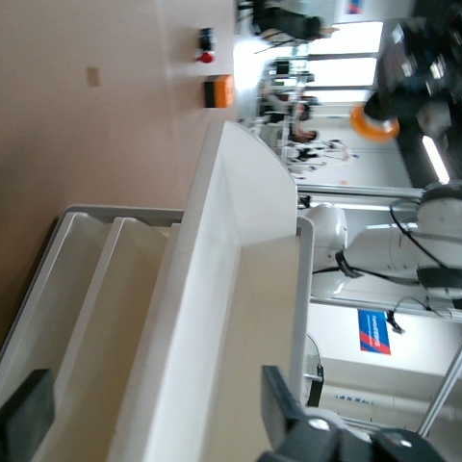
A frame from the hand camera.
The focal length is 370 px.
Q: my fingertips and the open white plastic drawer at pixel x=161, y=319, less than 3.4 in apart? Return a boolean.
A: True
